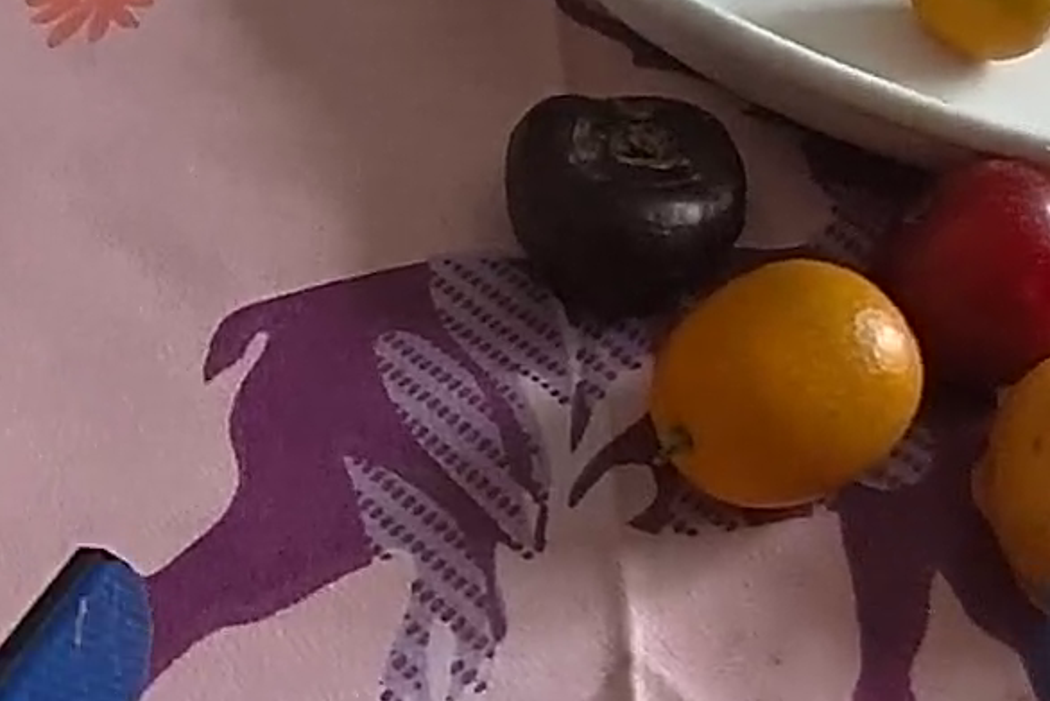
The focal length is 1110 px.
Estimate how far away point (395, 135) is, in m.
0.21
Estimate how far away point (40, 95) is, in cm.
20.9
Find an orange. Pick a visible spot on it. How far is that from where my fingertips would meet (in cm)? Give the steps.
Where the fingertips would meet: at (595, 543), depth ~ 13.1 cm
Orange: at (789, 384), depth ~ 15.2 cm
Ahead = object depth - fingertip depth = 15.2 - 13.1 = 2.1 cm
Right of the fingertips ~ 2.7 cm
Down from the fingertips ~ -1.7 cm
Distance = sqrt(ahead**2 + right**2 + down**2) = sqrt(2.1**2 + 2.7**2 + (-1.7)**2) = 3.8 cm
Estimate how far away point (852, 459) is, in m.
0.16
